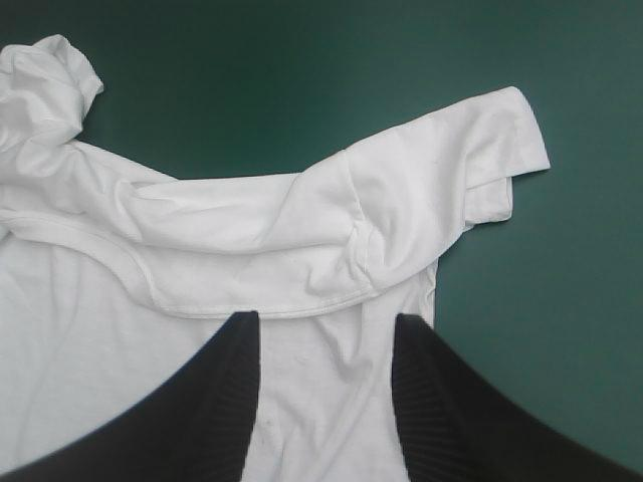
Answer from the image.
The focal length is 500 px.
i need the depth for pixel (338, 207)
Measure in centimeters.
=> 39.6 cm
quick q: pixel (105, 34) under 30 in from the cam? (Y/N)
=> Y
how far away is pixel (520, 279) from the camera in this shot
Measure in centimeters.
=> 37.1 cm
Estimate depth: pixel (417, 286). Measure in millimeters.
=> 379 mm
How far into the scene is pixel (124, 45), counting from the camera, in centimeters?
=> 50.1 cm
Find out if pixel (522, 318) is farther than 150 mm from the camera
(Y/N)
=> Y
